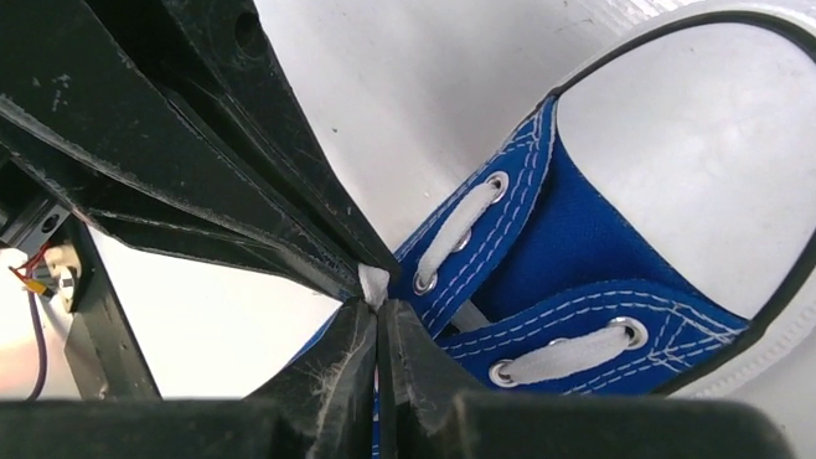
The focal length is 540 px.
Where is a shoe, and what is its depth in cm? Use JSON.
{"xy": [636, 257], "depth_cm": 12.4}
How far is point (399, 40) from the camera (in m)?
0.215
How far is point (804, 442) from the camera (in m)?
0.138
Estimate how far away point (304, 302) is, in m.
0.269
